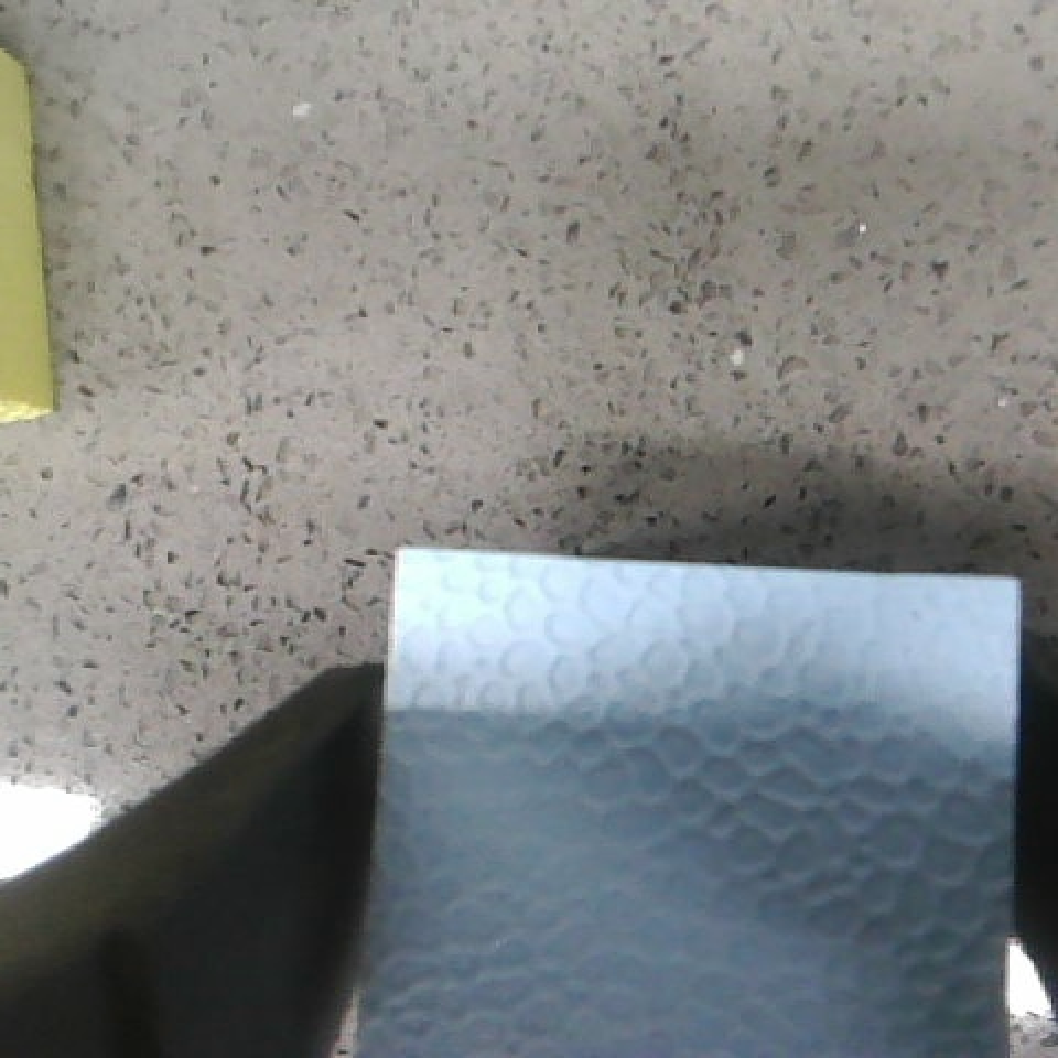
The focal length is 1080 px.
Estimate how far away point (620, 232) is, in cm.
17.3
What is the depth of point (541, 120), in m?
0.177
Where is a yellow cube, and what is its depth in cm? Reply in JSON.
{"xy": [18, 391], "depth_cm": 17.3}
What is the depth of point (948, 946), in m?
0.097
